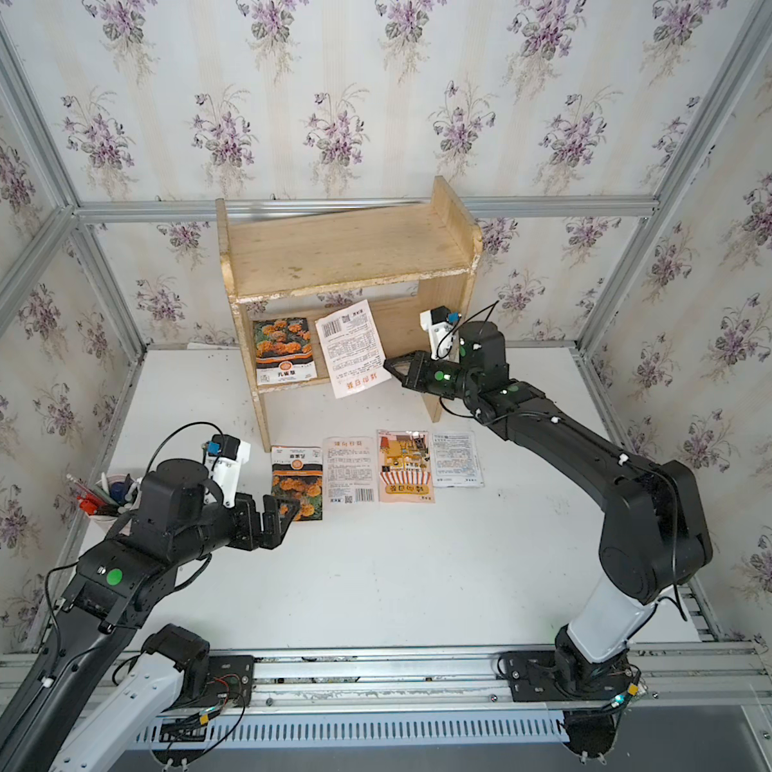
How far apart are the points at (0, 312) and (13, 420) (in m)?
0.198
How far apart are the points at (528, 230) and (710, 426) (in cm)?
53.2
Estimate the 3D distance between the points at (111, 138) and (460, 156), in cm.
66.2
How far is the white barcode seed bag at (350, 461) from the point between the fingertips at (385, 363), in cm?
26.3
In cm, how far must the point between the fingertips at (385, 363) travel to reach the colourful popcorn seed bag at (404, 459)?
25.8
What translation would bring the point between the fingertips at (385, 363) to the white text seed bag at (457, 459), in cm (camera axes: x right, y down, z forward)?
16.8, 19.7, 15.8
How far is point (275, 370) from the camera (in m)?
0.890
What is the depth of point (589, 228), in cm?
103.3
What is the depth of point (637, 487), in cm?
47.7
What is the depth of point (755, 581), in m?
0.788
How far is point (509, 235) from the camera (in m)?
1.047
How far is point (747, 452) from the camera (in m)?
0.811
